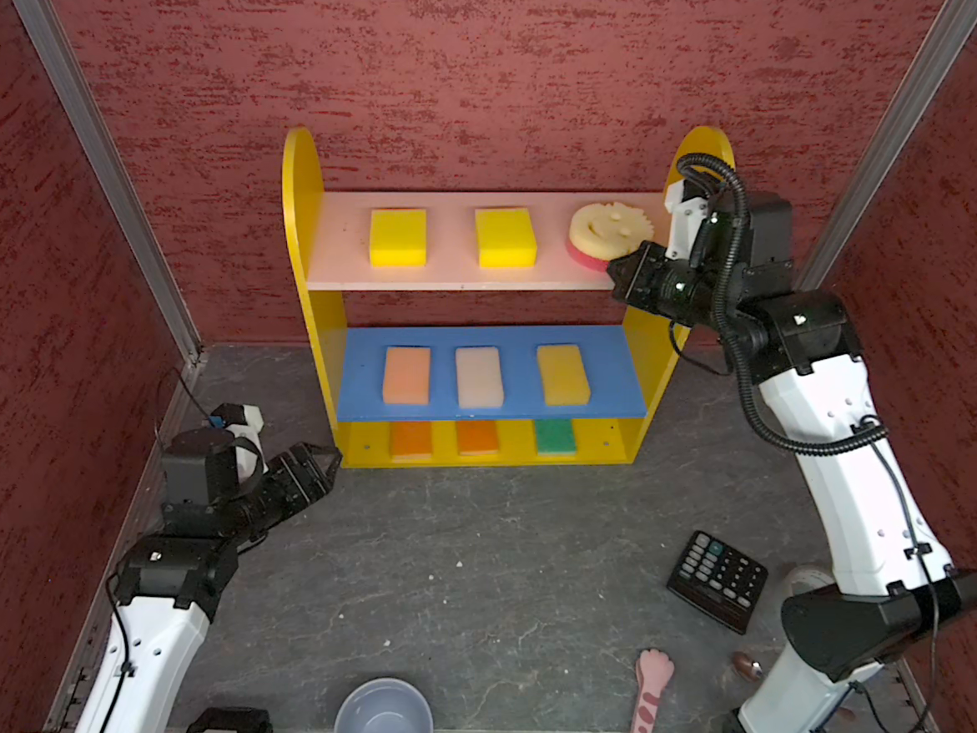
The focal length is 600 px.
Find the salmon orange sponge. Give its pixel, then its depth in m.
(408, 371), 0.972 m
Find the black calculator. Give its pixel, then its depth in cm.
(721, 582), 89.8 cm
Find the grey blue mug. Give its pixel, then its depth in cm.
(385, 726), 78.7 cm
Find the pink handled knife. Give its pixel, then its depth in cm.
(655, 671), 81.5 cm
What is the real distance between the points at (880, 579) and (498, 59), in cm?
76.6
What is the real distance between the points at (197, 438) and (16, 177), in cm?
49.7
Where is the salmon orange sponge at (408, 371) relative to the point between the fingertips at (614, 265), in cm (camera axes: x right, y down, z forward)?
-26.6, 11.2, 24.8
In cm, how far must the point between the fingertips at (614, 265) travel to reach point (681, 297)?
14.7
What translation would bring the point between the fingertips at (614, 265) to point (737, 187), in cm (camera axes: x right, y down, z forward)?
3.5, -0.8, -24.0
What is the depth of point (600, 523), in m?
0.996
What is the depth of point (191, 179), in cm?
99.1
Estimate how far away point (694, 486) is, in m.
1.036
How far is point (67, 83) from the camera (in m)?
0.850
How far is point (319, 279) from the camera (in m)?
0.741
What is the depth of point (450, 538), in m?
0.966
